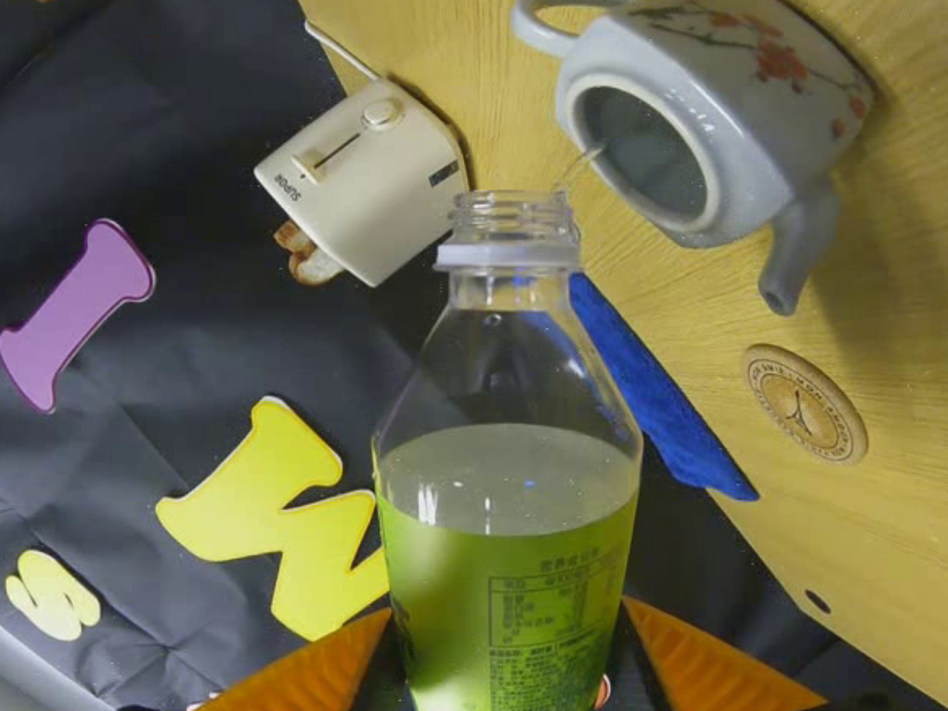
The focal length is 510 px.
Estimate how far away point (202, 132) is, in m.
0.494
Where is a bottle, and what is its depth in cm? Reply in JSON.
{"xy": [508, 443], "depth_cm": 9.3}
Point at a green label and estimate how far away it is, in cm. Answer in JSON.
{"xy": [502, 598], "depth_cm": 9.0}
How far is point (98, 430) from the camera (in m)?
0.557
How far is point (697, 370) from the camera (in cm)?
45.0
